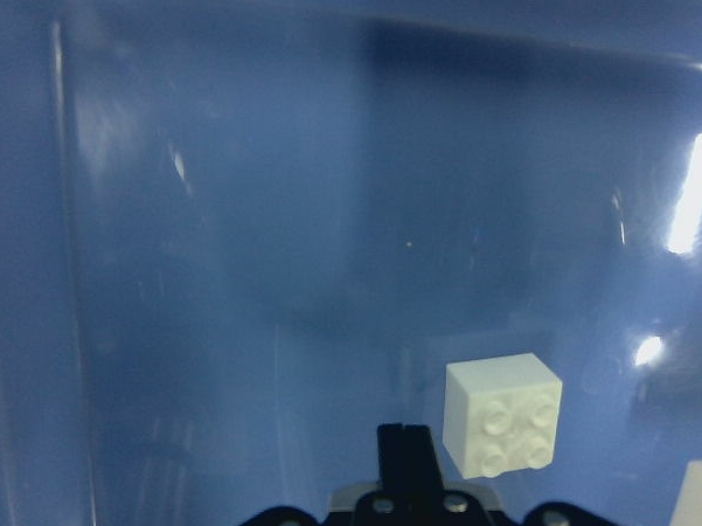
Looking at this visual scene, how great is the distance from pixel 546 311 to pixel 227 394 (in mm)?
108

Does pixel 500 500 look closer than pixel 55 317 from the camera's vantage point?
No

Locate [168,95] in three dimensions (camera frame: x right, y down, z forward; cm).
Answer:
(-4.6, -4.2, 13.7)

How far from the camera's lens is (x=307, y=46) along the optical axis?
0.459 feet

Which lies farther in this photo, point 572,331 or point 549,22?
point 572,331

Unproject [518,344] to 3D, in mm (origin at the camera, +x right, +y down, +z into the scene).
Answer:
(57, 28, 185)

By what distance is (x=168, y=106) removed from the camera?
138 mm

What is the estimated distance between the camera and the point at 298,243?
0.157 meters

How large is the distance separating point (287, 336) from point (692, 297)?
0.481 ft

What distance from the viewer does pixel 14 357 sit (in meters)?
0.146

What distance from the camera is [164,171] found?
0.468 ft

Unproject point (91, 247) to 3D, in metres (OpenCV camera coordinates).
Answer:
(-0.068, -0.004, 0.144)

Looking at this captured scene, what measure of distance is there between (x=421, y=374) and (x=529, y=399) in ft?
0.115

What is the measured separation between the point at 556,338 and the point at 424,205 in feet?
0.234

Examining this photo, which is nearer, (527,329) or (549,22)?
(549,22)

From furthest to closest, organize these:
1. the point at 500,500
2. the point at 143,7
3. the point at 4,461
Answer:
the point at 500,500, the point at 4,461, the point at 143,7

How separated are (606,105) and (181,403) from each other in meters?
0.157

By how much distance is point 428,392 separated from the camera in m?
0.184

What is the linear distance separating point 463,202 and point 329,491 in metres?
0.109

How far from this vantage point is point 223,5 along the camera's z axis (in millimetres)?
133

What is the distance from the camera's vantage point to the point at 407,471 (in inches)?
5.09

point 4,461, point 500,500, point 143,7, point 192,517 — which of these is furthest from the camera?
point 500,500

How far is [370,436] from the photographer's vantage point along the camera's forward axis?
185mm
